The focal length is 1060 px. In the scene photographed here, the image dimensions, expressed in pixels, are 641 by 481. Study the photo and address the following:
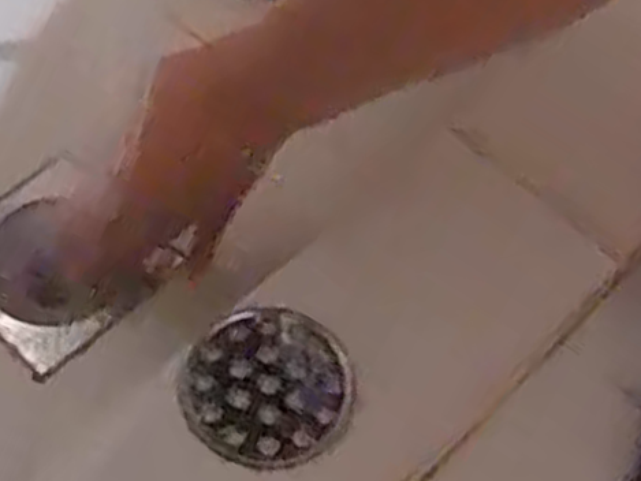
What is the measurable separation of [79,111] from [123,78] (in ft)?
0.103

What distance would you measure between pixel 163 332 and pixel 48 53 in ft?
0.654

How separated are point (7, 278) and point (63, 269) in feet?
0.097

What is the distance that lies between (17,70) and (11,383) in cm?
19.9

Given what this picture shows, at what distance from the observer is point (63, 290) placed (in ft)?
1.780

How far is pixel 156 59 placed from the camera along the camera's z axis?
60.6cm

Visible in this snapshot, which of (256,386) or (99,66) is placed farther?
(99,66)

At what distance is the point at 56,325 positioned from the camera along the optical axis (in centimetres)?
53.2

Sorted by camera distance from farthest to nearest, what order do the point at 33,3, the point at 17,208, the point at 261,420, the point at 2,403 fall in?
the point at 33,3 > the point at 17,208 > the point at 2,403 > the point at 261,420

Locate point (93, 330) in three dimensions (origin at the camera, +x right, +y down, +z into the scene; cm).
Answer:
(-11.6, 4.6, 53.0)

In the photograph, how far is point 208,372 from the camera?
0.435 metres

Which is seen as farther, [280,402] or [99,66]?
[99,66]

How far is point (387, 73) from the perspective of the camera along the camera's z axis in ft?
1.871

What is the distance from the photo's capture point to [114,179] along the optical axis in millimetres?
575

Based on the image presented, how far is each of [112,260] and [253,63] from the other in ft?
0.449

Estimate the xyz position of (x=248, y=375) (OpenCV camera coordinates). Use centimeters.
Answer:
(-3.1, 5.6, 43.8)

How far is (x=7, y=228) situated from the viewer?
22.14 inches

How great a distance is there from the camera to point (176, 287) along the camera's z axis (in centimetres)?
53.6

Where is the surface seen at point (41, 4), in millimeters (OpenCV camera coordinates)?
(-167, -140, 634)

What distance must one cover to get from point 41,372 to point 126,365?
43 millimetres

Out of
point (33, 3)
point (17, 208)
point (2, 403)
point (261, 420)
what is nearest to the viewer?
point (261, 420)

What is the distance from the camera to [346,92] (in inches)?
22.41

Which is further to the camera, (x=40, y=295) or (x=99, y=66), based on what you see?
(x=99, y=66)
